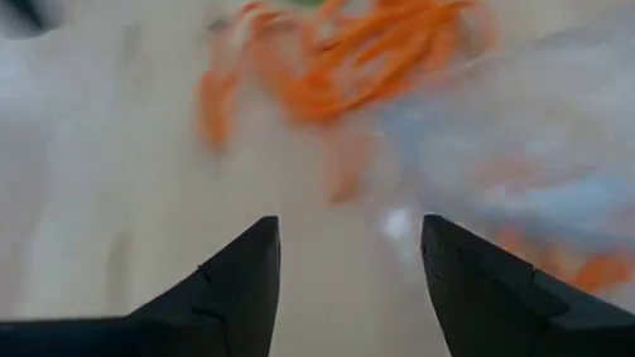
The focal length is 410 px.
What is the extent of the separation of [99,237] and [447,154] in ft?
0.502

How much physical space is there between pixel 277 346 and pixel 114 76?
0.161 m

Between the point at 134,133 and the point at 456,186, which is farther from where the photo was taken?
the point at 134,133

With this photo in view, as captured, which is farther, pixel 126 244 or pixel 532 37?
pixel 532 37

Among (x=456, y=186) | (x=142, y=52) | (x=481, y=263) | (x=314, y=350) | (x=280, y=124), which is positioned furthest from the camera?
(x=142, y=52)

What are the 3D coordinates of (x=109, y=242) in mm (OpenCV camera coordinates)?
(-88, 27, 174)

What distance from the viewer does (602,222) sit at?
15.5 cm

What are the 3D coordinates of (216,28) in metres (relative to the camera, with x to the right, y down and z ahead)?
(-0.055, -0.082, 0.221)

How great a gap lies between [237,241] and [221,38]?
0.531 ft

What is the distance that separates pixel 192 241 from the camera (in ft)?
0.559

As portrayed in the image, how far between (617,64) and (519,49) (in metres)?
0.044

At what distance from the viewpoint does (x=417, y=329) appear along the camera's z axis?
5.78 inches

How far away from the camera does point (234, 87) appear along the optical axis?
0.202 m

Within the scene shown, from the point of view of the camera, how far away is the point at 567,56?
19.0 centimetres

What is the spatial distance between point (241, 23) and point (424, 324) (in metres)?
0.175

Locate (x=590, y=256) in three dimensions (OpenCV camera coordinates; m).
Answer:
(0.101, 0.029, 0.151)

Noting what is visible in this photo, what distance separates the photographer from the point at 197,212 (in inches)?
6.92

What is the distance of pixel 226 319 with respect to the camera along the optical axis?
0.058m

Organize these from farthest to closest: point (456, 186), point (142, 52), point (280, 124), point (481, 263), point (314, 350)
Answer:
point (142, 52) > point (280, 124) > point (456, 186) > point (314, 350) > point (481, 263)

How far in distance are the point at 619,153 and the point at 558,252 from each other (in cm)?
5.3

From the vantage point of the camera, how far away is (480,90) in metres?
0.187

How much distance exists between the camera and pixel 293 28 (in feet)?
0.704

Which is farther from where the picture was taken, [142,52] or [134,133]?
[142,52]
